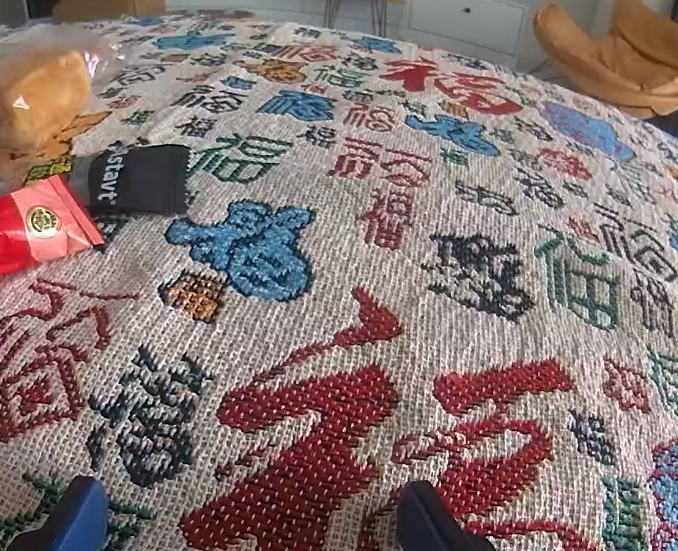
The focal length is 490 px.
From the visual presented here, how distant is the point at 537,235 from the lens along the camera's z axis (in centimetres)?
21.5

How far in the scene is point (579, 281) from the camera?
0.20m

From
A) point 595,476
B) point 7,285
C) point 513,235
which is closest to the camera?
point 595,476

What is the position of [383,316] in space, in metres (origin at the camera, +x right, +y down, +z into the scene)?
(0.015, 0.014, 0.168)

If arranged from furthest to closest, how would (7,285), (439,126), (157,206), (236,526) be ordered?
(439,126), (157,206), (7,285), (236,526)

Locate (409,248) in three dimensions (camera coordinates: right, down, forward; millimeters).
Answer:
(29, -11, 198)

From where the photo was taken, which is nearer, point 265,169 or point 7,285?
point 7,285

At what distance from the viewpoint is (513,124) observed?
0.34 metres

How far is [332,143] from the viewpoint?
262 mm

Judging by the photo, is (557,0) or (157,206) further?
(557,0)

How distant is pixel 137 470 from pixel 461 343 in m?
0.11

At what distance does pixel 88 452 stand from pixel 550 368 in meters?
0.15

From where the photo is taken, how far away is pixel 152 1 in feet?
7.83

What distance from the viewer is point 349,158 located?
0.25 metres

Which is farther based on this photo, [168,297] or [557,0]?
[557,0]

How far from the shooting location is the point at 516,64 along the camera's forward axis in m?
2.42

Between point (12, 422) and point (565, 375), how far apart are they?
18.2 centimetres

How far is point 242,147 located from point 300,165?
0.04 meters

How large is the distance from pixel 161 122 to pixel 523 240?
20.4 cm

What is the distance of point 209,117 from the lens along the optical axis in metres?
0.27

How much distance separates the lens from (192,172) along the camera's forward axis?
223 millimetres

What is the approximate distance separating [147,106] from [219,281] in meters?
0.18

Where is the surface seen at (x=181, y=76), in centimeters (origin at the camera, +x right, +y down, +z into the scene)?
(-11.0, -15.5, 33.3)
